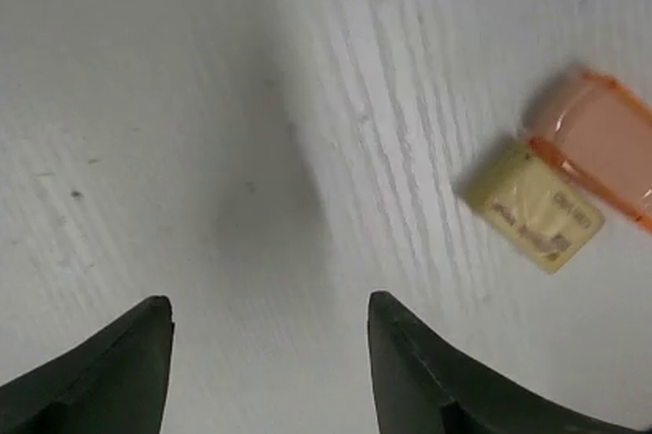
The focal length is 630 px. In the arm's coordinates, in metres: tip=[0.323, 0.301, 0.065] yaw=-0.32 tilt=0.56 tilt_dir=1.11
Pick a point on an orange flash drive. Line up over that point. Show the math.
Orange flash drive: pixel (644, 168)
Where the gripper would land: (263, 254)
Gap right in the image: about 0.104 m
Gap up in the image: about 0.026 m
Image right, in the arm's axes = (cos(yaw), sin(yaw)) = (cos(-0.32), sin(-0.32)) = (0.949, -0.315)
Image up, in the arm's axes = (-sin(yaw), cos(yaw)) = (0.315, 0.949)
Move = gap right * image right + gap up * image up = 0.104 * (0.949, -0.315) + 0.026 * (0.315, 0.949) = (0.107, -0.008) m
Target = tip + move = (0.323, 0.301) + (0.107, -0.008) = (0.430, 0.293) m
Length of the move = sqrt(0.107^2 + (-0.008)^2) = 0.107 m
Already lined up (within 0.02 m)? 0.107 >= 0.02, so no
